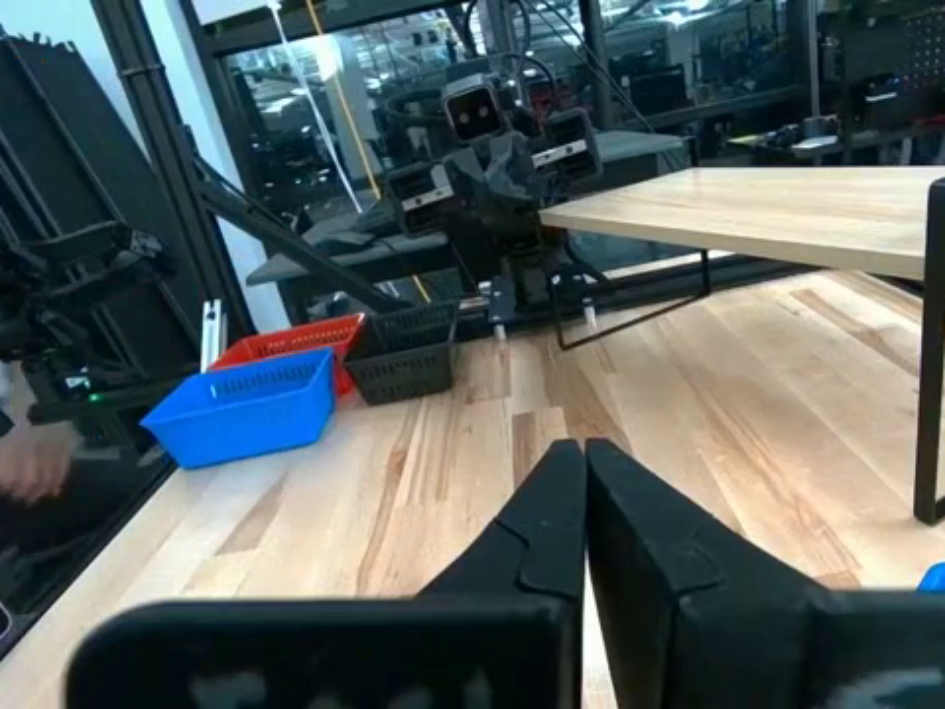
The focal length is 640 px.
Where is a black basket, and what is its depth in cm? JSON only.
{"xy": [402, 353], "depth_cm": 61.3}
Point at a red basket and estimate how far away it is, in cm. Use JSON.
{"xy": [245, 353], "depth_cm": 72.4}
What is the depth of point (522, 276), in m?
0.745
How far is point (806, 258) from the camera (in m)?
0.347
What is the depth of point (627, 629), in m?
0.076
